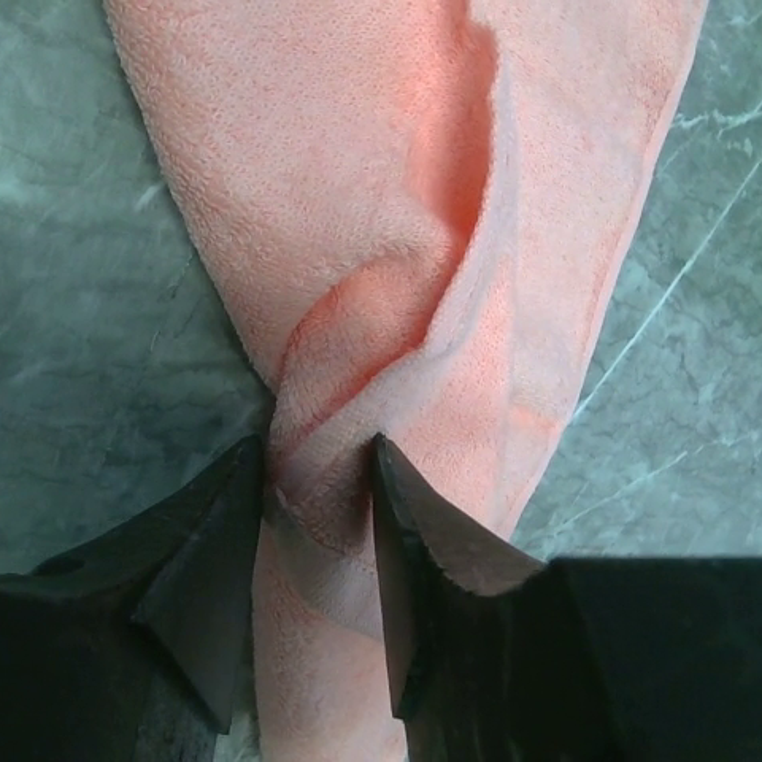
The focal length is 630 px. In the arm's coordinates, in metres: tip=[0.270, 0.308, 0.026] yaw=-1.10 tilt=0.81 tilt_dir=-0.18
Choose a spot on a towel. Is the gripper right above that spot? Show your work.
Towel: pixel (408, 181)
Where the gripper would land: (315, 455)
Gap right in the picture ≈ 0.026 m
Gap up in the picture ≈ 0.063 m
Picture right, in the arm's axes = (cos(yaw), sin(yaw)) = (cos(-1.10), sin(-1.10)) = (0.454, -0.891)
Picture up, in the arm's axes = (-sin(yaw), cos(yaw)) = (0.891, 0.454)
Move = gap right × picture right + gap up × picture up = 0.026 × (0.454, -0.891) + 0.063 × (0.891, 0.454) = (0.068, 0.005) m
New position = tip + move = (0.270, 0.308) + (0.068, 0.005) = (0.338, 0.313) m
Distance to move = √(0.068² + 0.005²) = 0.068 m
Lined up (within 0.02 m)? 0.068 ≥ 0.02, so no
